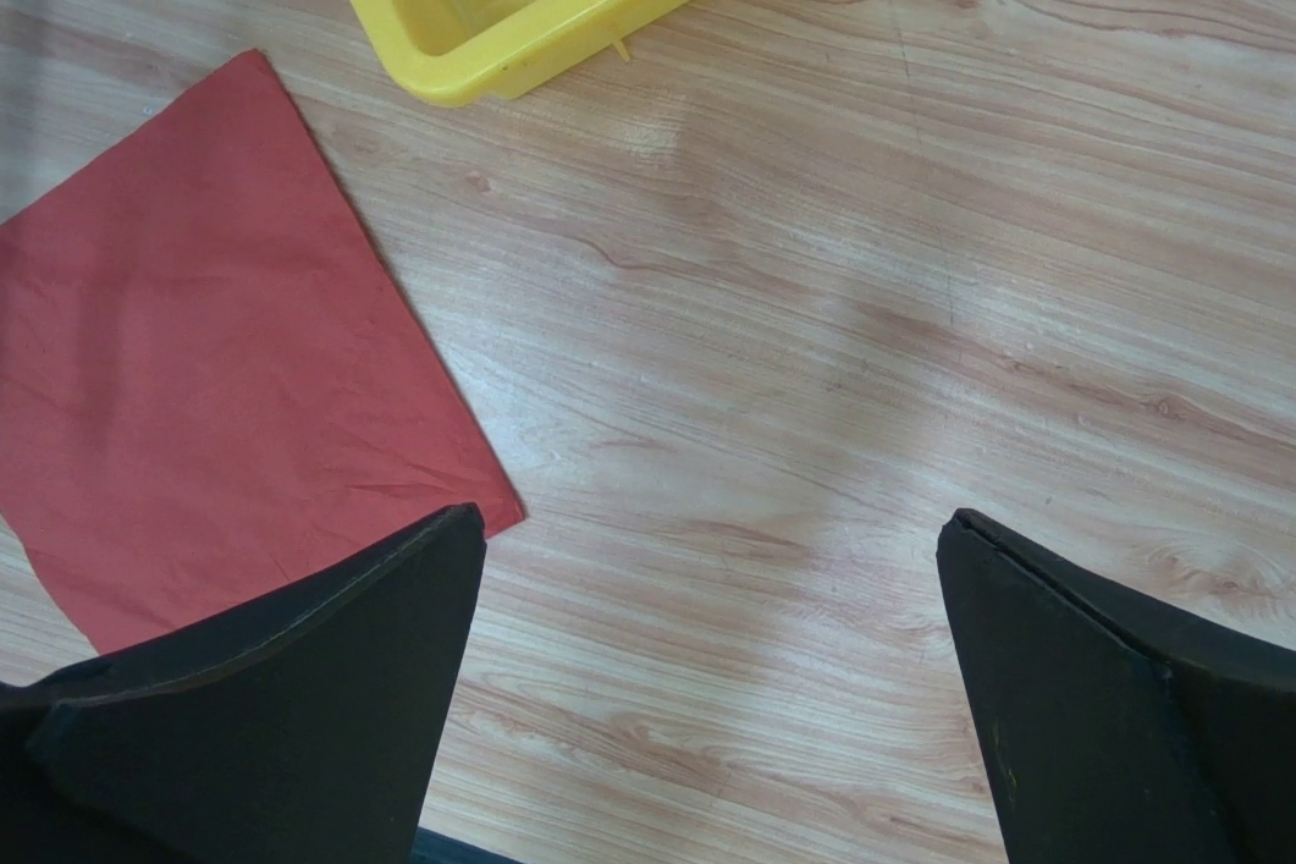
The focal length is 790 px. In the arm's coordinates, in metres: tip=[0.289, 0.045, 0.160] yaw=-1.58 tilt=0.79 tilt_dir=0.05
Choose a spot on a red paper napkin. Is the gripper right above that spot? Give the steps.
Red paper napkin: at (207, 419)
Spot straight below the gripper: (736, 445)
Gap right in the image ≈ -0.211 m
Gap up in the image ≈ 0.011 m
Image right, in the arm's axes = (cos(yaw), sin(yaw)) = (cos(-1.58), sin(-1.58)) = (-0.009, -1.000)
Image up, in the arm's axes = (-sin(yaw), cos(yaw)) = (1.000, -0.009)
Move = gap right * image right + gap up * image up = -0.211 * (-0.009, -1.000) + 0.011 * (1.000, -0.009) = (0.013, 0.211) m
New position = tip + move = (0.289, 0.045) + (0.013, 0.211) = (0.302, 0.256) m
Distance to move = sqrt(0.013^2 + 0.211^2) = 0.211 m
Lined up (within 0.02 m)? 0.211 >= 0.02, so no
